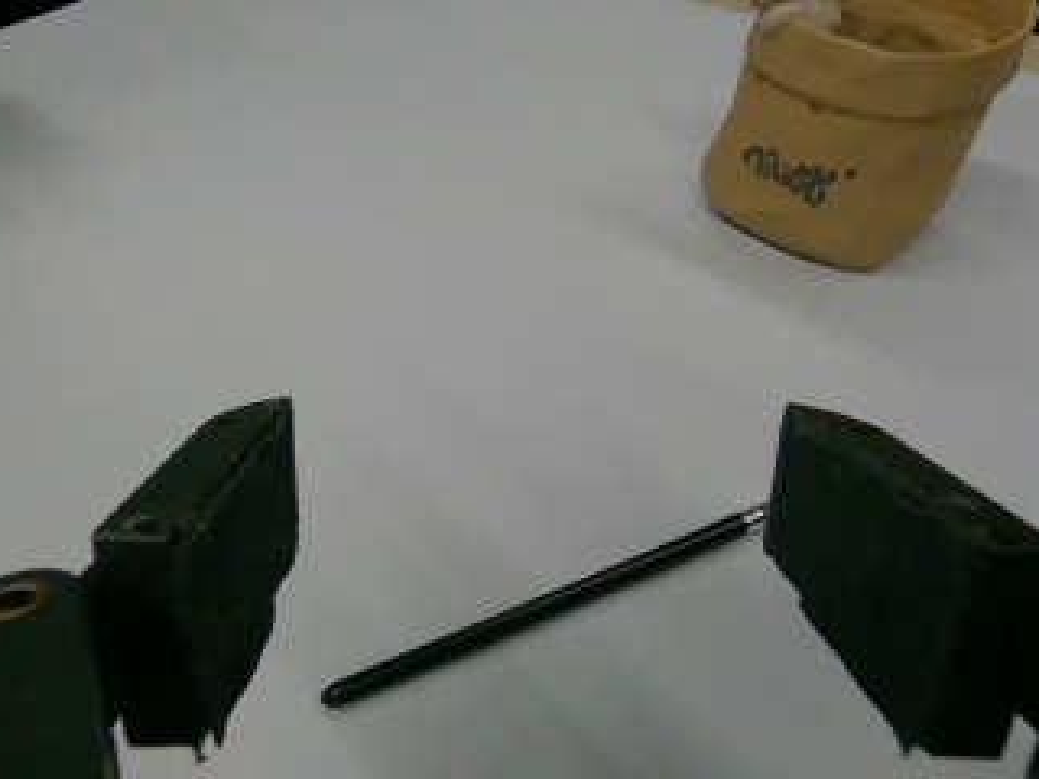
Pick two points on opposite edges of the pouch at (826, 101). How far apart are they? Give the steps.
Physical size ≈ 7.1 cm
Opposite edges: (742, 76), (969, 144)
Size in pixels = √((969 − 742)² + (144 − 76)²) = 237 px
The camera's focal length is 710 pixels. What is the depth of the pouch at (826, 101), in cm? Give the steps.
Depth = focal length × physical size ÷ size in pixels = 710 × 7.1 ÷ 237 = 21.3 cm
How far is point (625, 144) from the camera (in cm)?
31.8
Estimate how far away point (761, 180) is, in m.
0.245
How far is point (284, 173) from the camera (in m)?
0.336
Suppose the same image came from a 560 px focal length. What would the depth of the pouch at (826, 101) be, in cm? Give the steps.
Depth = focal length × physical size ÷ size in pixels = 560 × 7.1 ÷ 237 = 16.8 cm
